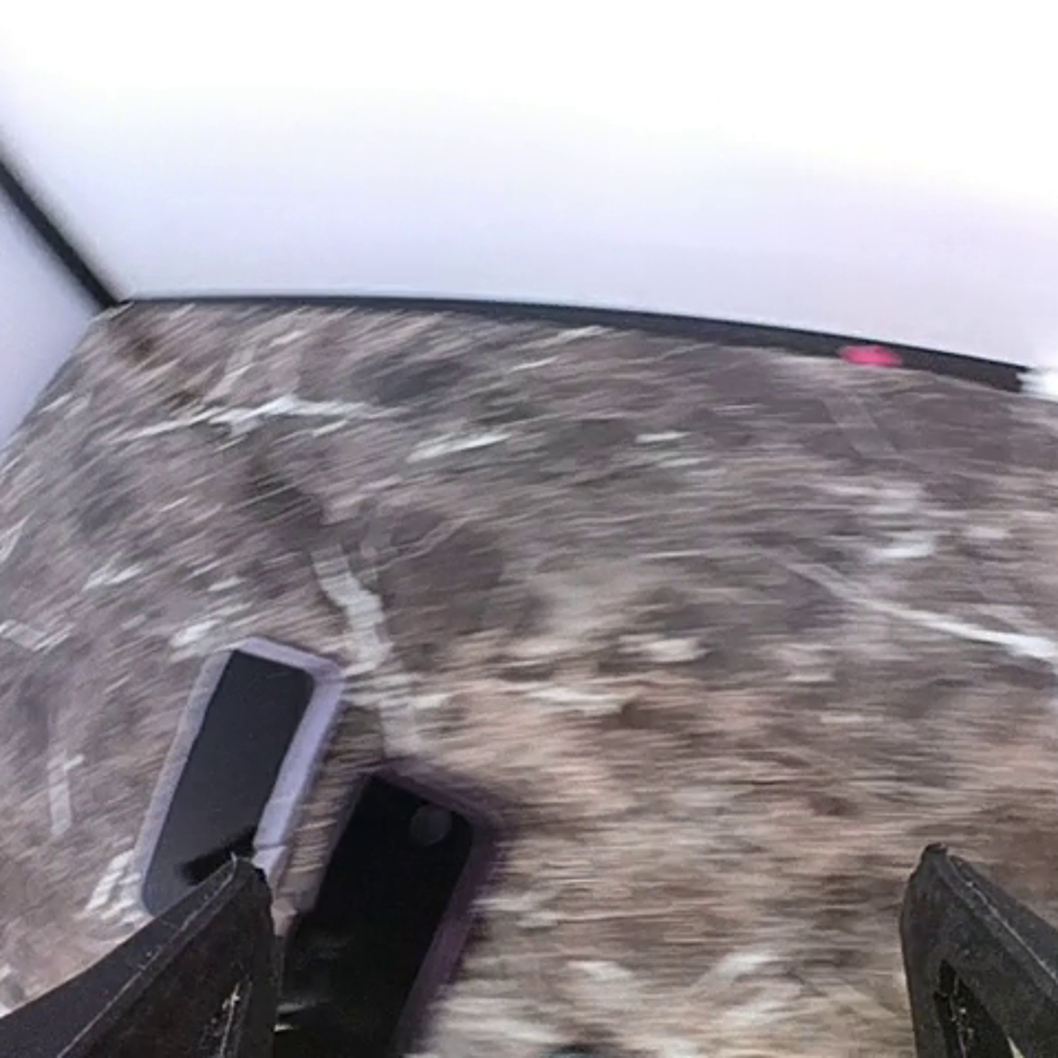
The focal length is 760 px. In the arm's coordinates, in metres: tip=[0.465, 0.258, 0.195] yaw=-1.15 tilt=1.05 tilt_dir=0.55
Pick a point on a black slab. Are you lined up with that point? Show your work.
Black slab: pixel (382, 893)
Where the gripper would land if lowered straight down: (711, 948)
Error right in the image ≈ -0.128 m
Error up in the image ≈ 0.021 m
Image right, in the arm's axes = (cos(yaw), sin(yaw)) = (cos(-1.15), sin(-1.15)) = (0.408, -0.913)
Image up, in the arm's axes = (-sin(yaw), cos(yaw)) = (0.913, 0.408)
Move = error right * image right + error up * image up = -0.128 * (0.408, -0.913) + 0.021 * (0.913, 0.408) = (-0.033, 0.125) m
Goal = tip + move = (0.465, 0.258) + (-0.033, 0.125) = (0.432, 0.383) m
Distance to move = sqrt((-0.033)^2 + 0.125^2) = 0.129 m
Lined up (within 0.02 m)? 0.129 >= 0.02, so no
